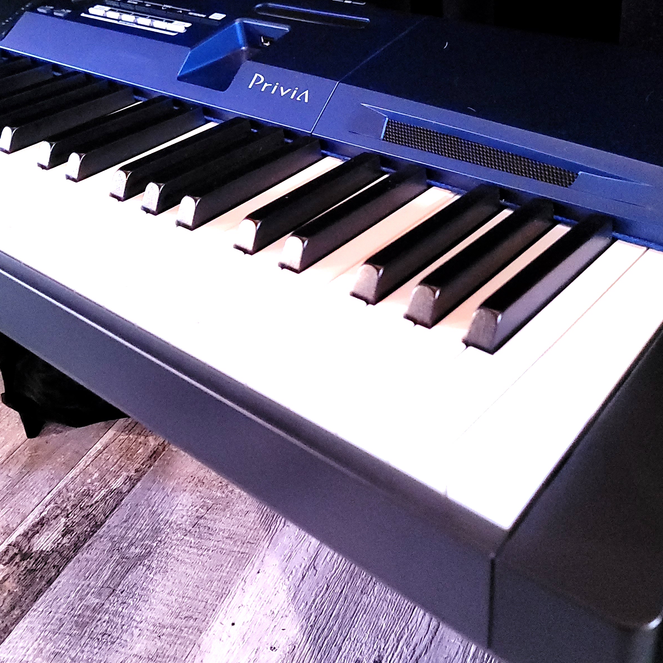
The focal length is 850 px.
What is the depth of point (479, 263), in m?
0.351
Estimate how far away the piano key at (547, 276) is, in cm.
34.0
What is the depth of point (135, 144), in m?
0.491
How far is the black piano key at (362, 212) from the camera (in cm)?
39.8
